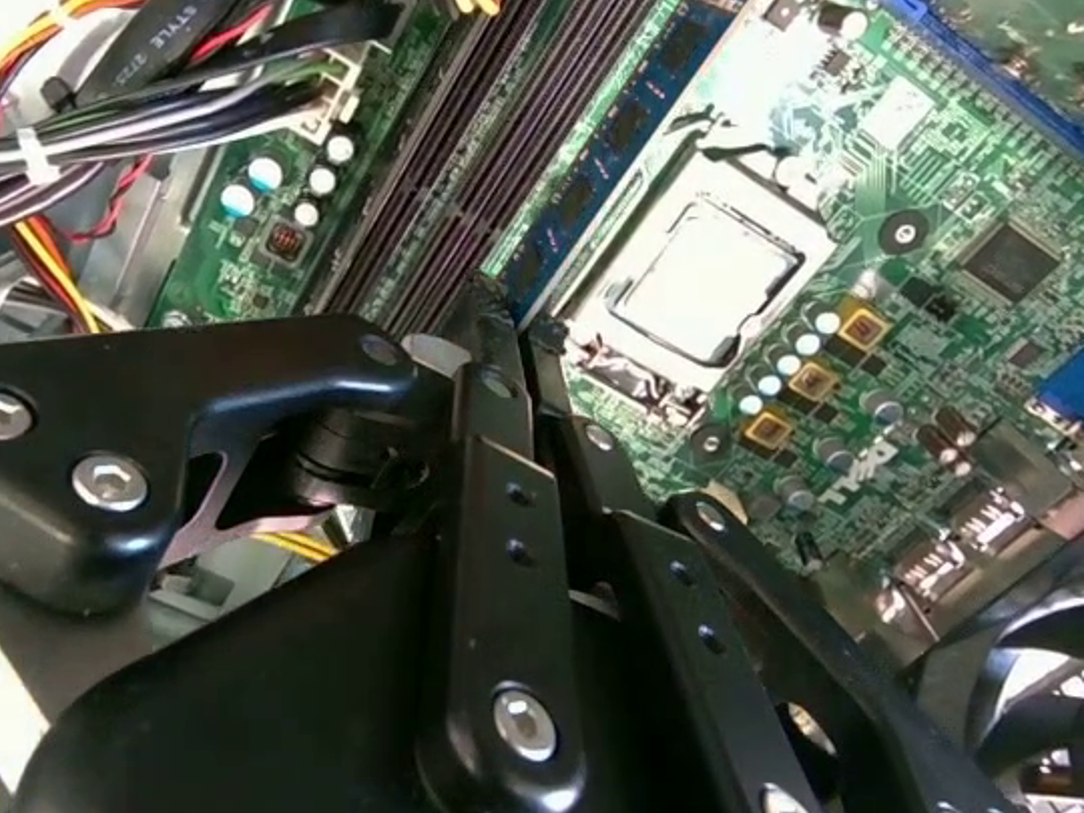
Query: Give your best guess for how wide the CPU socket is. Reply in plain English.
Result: I'd put it at 2.2 inches.
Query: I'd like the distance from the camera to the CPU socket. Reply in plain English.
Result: 7.7 inches.
